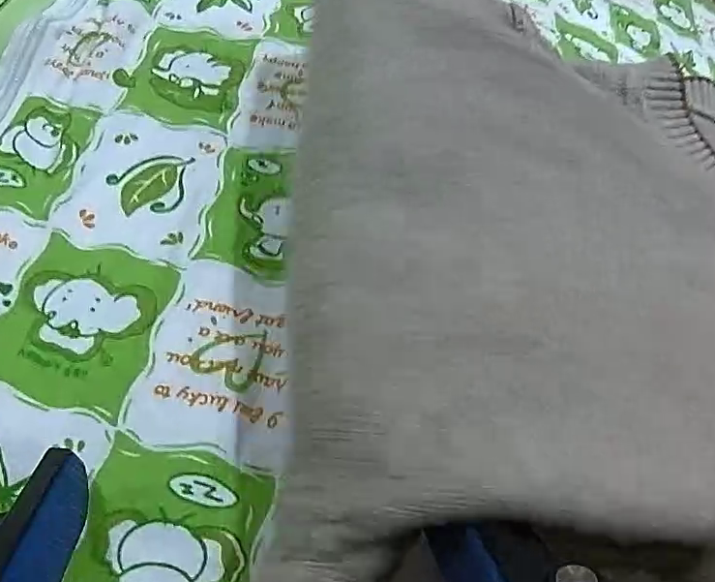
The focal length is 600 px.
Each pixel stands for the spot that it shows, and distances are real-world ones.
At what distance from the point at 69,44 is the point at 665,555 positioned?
234 millimetres

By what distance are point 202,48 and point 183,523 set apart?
156mm

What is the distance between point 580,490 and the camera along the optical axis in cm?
9.7

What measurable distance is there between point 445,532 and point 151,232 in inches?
4.17

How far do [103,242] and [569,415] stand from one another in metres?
0.119

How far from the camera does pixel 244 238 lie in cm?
16.0

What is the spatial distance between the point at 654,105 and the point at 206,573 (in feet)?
0.830

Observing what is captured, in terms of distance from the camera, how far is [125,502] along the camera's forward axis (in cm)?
11.2

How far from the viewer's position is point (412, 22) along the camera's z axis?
160 millimetres

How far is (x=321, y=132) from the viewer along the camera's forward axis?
0.140 metres

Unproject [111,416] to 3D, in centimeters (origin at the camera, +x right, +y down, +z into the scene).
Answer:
(-5.4, 2.8, 12.2)

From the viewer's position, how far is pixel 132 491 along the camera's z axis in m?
0.114

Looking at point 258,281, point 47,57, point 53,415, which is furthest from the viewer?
point 47,57

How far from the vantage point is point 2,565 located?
0.224 ft

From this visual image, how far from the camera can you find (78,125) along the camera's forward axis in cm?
16.5

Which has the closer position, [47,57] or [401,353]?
[401,353]

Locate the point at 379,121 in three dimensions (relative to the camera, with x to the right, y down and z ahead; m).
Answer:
(0.006, -0.040, 0.138)

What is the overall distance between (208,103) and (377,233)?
3.63 inches

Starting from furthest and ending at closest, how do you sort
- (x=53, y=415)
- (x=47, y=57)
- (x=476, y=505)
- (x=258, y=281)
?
(x=47, y=57) → (x=258, y=281) → (x=53, y=415) → (x=476, y=505)

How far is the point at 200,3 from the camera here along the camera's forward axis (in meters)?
0.203

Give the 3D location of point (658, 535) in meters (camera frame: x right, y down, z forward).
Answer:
(0.061, 0.046, 0.100)

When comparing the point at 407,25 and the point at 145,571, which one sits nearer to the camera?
the point at 145,571

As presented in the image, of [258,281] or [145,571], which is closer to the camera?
[145,571]
